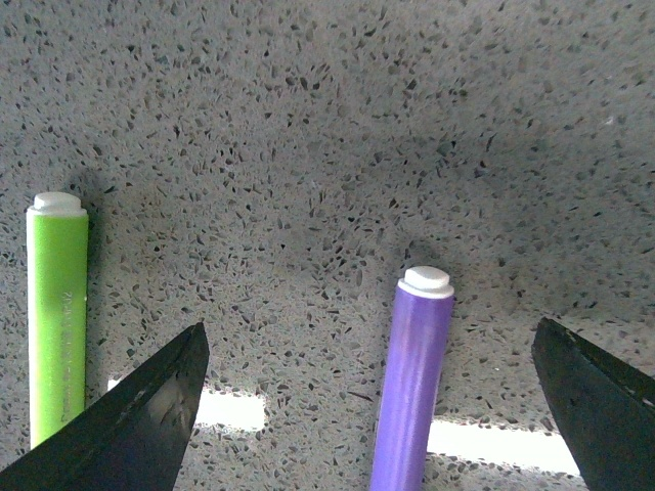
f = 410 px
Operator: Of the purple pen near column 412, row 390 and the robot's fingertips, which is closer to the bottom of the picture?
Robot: The purple pen near column 412, row 390
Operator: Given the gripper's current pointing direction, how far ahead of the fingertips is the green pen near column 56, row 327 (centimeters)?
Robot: About 2.1 cm
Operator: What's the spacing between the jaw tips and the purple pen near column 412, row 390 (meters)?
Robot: About 0.025 m
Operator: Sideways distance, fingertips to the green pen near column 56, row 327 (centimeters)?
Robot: 9.4 cm to the left
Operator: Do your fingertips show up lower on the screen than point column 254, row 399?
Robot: No
